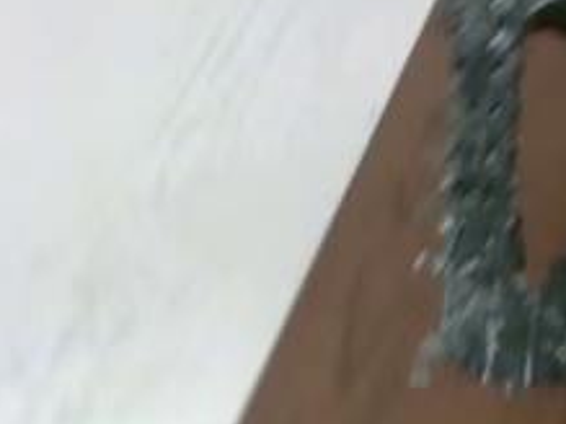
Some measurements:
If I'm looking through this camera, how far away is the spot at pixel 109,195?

Somewhere near 615 millimetres.

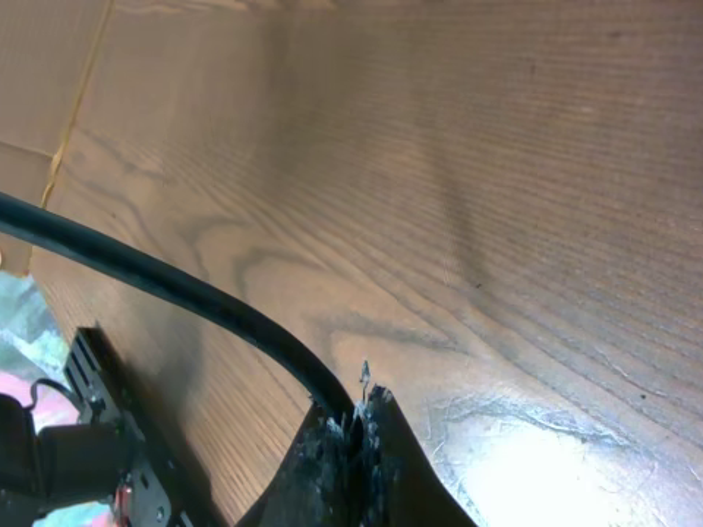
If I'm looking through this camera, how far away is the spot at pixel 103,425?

Somewhere near 405 millimetres.

